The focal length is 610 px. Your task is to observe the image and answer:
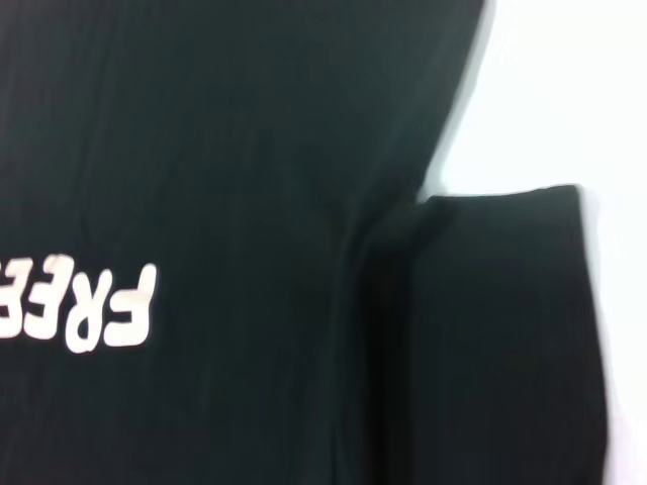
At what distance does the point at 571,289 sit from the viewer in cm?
23.6

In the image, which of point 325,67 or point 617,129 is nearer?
point 617,129

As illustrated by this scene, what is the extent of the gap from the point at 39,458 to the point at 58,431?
20 millimetres

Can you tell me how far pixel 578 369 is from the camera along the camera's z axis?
227 millimetres

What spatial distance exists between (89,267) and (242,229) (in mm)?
118

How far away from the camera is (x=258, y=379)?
0.974ft

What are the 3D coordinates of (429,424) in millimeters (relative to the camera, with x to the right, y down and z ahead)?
(40, 73, 248)

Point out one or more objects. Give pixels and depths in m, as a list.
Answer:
- sleeve (495,334): 0.245 m
- lettering (92,308): 0.371 m

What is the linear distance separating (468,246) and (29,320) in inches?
11.46

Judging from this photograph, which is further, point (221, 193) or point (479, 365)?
point (221, 193)

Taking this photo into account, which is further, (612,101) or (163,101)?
(163,101)

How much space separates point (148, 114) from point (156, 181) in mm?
52

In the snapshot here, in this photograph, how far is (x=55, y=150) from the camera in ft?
1.449

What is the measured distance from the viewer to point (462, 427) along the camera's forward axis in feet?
0.793

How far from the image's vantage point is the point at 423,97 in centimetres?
29.4

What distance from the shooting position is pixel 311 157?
12.62 inches

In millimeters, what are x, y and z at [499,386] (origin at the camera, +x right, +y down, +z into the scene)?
(66, 55, 239)

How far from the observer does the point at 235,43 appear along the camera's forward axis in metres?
0.378
